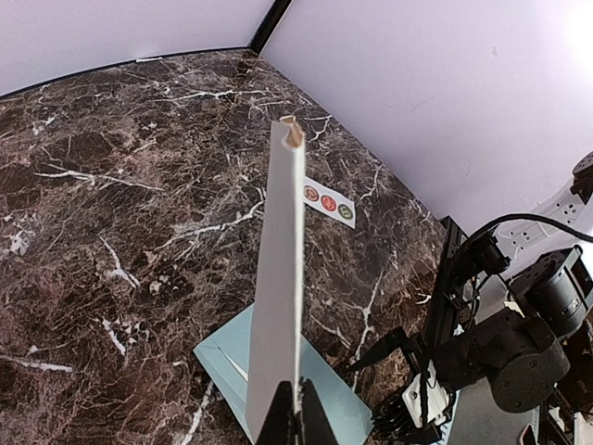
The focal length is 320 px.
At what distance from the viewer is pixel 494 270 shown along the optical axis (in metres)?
0.525

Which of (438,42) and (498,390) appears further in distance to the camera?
(438,42)

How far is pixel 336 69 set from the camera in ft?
2.520

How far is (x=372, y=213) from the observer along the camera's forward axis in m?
0.594

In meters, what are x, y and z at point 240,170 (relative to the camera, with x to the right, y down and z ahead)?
(-0.073, -0.081, 0.475)

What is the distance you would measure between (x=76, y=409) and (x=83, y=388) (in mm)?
21

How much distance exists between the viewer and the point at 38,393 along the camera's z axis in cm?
18.8

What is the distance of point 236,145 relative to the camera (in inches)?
19.87

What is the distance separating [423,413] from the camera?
0.783 ft

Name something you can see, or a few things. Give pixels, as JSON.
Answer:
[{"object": "letter", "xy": [280, 279]}]

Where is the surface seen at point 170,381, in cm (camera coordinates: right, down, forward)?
(-11.1, 14.9, 26.2)

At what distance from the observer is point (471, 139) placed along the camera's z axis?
672 mm

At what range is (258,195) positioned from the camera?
46.4 centimetres

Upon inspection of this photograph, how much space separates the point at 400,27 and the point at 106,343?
2.701 ft

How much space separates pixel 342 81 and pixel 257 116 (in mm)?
328

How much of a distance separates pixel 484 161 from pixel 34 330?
88.8 centimetres

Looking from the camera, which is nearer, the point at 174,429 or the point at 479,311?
the point at 174,429

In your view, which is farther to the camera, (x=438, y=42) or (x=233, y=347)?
(x=438, y=42)
